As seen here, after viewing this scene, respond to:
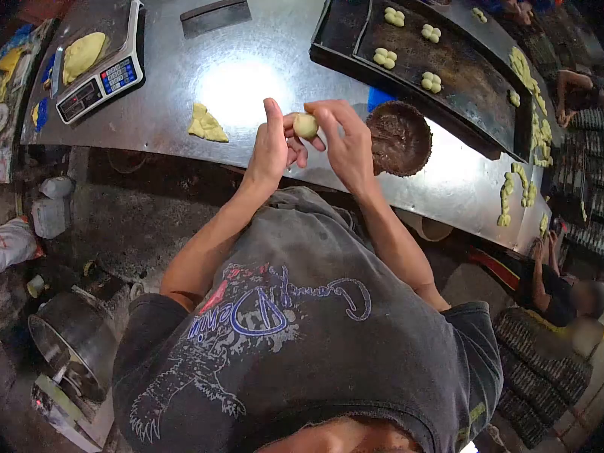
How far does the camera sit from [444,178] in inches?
25.98

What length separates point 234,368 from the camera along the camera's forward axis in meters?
0.143

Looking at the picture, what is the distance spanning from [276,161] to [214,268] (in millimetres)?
170

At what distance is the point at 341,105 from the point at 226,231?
23.2 centimetres

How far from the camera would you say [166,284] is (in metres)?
0.325

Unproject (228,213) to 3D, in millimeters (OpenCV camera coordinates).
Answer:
(-99, -18, 303)

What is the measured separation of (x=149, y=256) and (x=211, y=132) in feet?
3.908

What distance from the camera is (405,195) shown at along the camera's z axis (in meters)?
0.664

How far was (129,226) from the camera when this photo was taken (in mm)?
1237

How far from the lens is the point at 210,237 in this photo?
12.00 inches

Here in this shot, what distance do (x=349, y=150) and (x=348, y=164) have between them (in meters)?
0.020

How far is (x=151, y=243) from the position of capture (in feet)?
4.215

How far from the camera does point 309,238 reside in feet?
1.004

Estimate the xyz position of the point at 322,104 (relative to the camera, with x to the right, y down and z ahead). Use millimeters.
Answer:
(28, -165, 282)

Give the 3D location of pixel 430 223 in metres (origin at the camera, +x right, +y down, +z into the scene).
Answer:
(0.733, -0.020, 1.178)

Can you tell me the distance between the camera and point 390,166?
0.572 metres
